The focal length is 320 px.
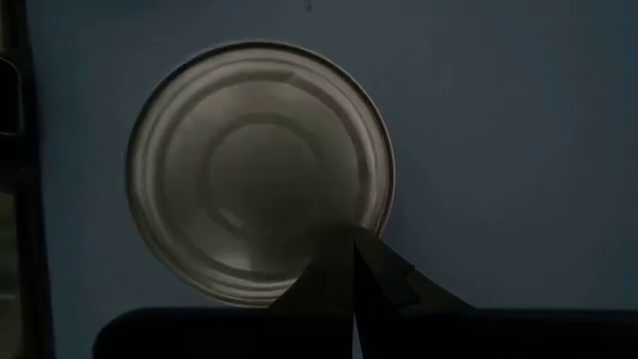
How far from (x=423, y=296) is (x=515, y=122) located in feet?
0.323

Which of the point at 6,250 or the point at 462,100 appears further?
the point at 6,250

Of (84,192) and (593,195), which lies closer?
(593,195)

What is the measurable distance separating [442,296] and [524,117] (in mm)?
99

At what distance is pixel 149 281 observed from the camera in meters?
0.148

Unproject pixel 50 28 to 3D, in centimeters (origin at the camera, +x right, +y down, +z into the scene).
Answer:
(-14.3, -8.0, 16.8)

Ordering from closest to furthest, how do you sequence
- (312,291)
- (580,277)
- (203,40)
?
(312,291), (580,277), (203,40)

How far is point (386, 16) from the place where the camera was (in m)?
0.139

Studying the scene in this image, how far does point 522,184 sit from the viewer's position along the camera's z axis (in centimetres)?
12.3

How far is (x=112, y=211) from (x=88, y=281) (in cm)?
3.5

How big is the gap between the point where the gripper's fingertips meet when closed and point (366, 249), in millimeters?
27

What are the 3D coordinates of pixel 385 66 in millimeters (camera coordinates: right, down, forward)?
(27, -49, 137)

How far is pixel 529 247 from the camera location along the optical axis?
0.121 m

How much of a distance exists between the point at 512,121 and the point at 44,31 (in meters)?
0.232

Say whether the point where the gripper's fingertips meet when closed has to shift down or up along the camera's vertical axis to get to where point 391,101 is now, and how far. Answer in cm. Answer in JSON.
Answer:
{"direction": "up", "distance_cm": 5.2}

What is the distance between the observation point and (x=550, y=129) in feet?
0.406

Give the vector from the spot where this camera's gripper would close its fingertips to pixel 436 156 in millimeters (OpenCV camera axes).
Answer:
(36, -28, 21)

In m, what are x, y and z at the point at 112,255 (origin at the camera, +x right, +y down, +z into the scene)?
(-0.099, 0.036, 0.152)

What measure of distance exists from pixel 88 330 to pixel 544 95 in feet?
0.736

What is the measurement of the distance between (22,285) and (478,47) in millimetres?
236

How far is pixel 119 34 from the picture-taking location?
16.1 cm

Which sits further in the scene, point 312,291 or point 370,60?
point 370,60

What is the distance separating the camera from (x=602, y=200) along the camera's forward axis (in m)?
0.119

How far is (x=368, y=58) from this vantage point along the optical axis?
0.138 meters

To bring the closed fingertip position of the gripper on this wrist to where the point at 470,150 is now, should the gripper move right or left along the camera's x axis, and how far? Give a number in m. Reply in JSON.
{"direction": "right", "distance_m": 0.048}

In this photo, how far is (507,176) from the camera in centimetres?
12.5

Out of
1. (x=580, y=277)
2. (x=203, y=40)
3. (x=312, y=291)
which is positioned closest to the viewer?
(x=312, y=291)
